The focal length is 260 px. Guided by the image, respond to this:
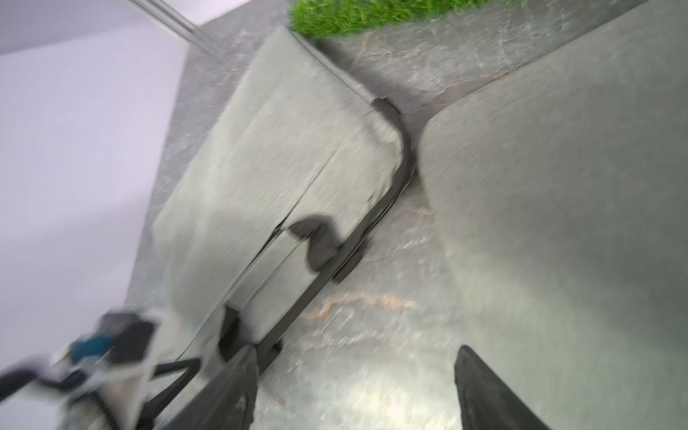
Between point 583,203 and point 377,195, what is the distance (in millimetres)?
133

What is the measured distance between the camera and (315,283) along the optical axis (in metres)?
0.249

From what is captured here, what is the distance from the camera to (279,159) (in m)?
0.295

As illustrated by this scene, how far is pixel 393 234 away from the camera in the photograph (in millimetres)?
248

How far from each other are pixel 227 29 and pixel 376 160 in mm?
481

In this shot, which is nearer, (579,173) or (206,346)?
(579,173)

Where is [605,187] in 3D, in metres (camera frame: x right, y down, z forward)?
(0.144, -0.014, 0.139)

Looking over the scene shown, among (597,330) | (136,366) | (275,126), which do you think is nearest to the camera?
(597,330)

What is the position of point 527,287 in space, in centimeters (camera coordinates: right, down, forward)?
(10.9, 4.0, 15.1)

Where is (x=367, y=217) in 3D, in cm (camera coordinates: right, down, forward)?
(2.1, 0.2, 22.7)

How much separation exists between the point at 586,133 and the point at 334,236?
185 millimetres

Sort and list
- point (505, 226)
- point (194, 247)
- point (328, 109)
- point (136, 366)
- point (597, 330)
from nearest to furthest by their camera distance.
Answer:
point (597, 330) → point (505, 226) → point (136, 366) → point (328, 109) → point (194, 247)

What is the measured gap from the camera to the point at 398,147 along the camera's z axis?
0.218 meters

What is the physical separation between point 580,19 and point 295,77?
0.259 meters

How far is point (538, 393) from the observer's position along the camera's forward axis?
0.140 metres

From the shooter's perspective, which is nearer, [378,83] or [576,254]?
[576,254]

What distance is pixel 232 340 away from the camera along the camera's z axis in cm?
29.1

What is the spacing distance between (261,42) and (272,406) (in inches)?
19.26

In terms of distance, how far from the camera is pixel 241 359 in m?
0.085

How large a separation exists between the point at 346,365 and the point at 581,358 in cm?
18.3

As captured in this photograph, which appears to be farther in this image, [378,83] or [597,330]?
[378,83]

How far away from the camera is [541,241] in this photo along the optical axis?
0.151 m

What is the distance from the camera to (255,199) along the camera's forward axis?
30.7cm
